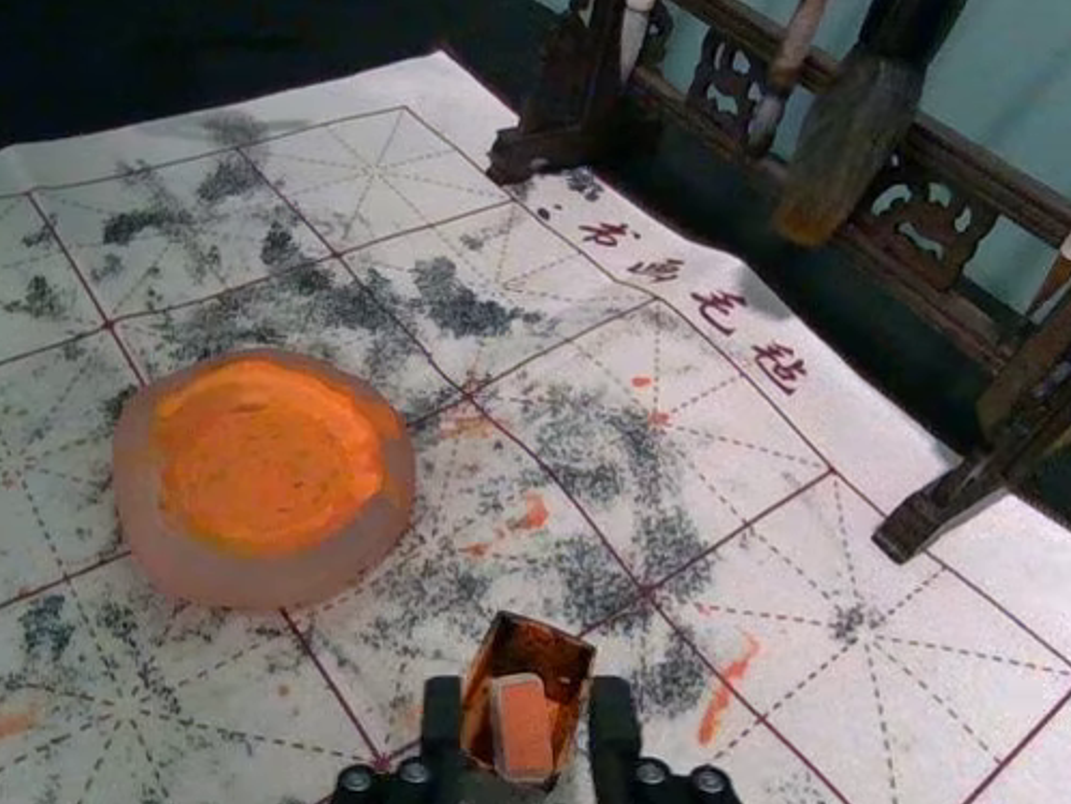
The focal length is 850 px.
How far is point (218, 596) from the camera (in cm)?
24.4
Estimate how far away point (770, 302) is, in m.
0.366
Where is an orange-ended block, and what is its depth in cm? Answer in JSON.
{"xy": [523, 751], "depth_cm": 16.1}
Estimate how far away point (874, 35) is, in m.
0.259
